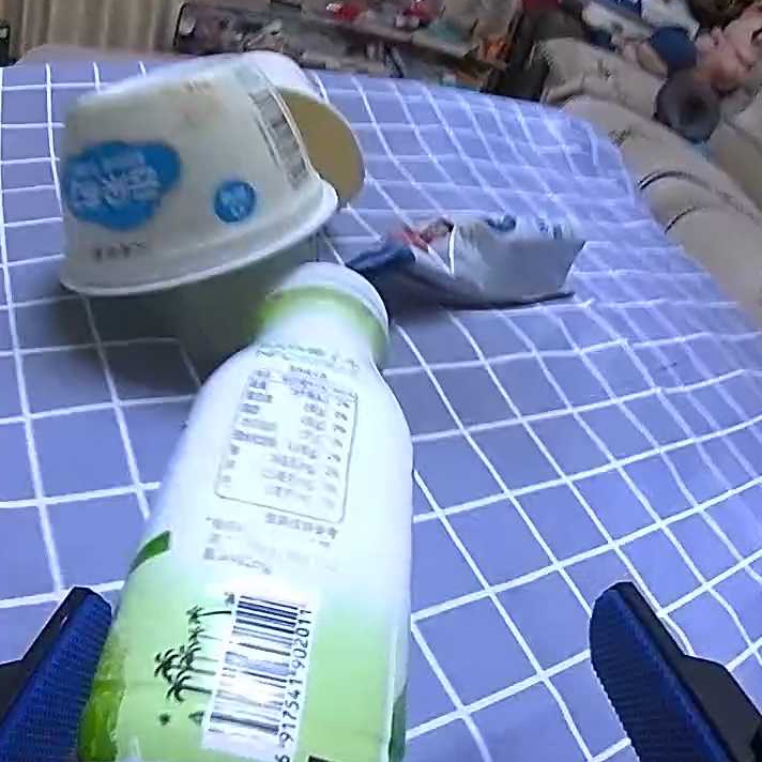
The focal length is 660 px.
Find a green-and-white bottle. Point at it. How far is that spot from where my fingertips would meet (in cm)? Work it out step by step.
Where the fingertips would meet: at (344, 595), depth ~ 13.1 cm
Green-and-white bottle: at (246, 701), depth ~ 8.0 cm
Forward = object depth - fingertip depth = 8.0 - 13.1 = -5.1 cm
Right of the fingertips ~ -1.3 cm
Down from the fingertips ~ 0.1 cm
Straight-line distance = sqrt(forward**2 + right**2 + down**2) = sqrt((-5.1)**2 + (-1.3)**2 + 0.1**2) = 5.3 cm
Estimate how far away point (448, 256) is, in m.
0.23
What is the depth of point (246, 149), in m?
0.16
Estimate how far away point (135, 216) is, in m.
0.16
